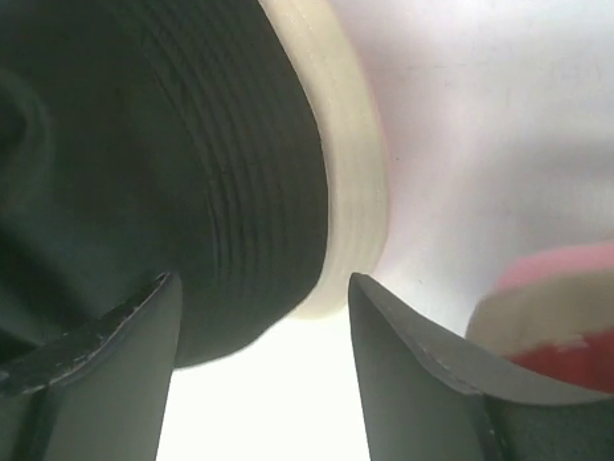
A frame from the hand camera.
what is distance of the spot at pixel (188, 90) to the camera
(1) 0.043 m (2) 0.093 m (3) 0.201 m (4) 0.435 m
3
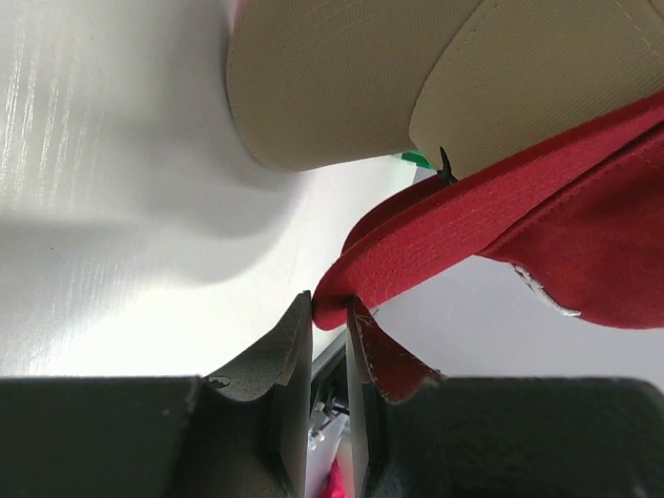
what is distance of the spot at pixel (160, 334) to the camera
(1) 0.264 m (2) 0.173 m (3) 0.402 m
2
